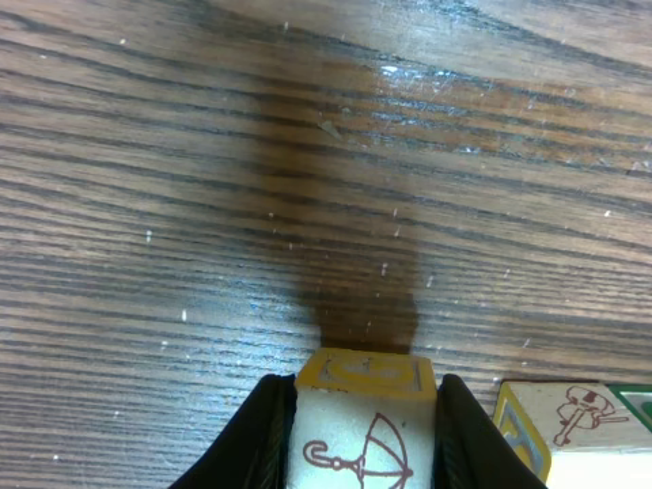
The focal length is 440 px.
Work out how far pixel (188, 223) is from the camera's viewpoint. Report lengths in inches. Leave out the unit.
4.3
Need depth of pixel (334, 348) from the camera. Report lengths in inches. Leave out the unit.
4.4
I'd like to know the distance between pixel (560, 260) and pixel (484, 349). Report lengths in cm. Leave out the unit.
3.2
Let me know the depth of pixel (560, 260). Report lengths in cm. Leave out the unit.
11.4
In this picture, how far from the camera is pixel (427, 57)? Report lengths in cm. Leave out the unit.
9.8
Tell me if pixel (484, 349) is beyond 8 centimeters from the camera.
Yes
